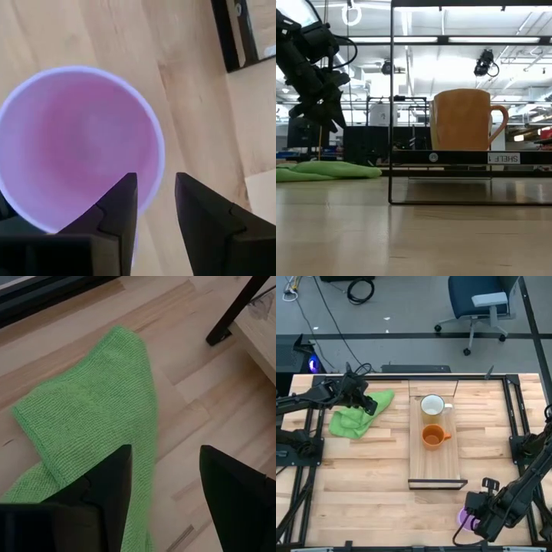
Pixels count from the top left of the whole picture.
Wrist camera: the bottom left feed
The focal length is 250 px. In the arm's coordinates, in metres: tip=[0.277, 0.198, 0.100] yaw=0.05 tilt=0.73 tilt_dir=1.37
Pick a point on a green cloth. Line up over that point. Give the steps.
Green cloth: at (95, 429)
Going straight down, the gripper lands at: (136, 479)
Gap right in the picture ≈ -0.032 m
Gap up in the picture ≈ 0.035 m
Picture right, in the arm's axes = (cos(yaw), sin(yaw)) = (cos(0.05), sin(0.05)) = (0.999, 0.050)
Picture up, in the arm's axes = (-sin(yaw), cos(yaw)) = (-0.050, 0.999)
Move = gap right · picture right + gap up · picture up = -0.032 · (0.999, 0.050) + 0.035 · (-0.050, 0.999) = (-0.034, 0.033) m
Goal = tip + move = (0.277, 0.198) + (-0.034, 0.033) = (0.243, 0.231) m
Distance to move = √((-0.034)² + 0.033²) = 0.047 m
Lined up to begin with (within 0.02 m)? 0.047 ≥ 0.02, so no
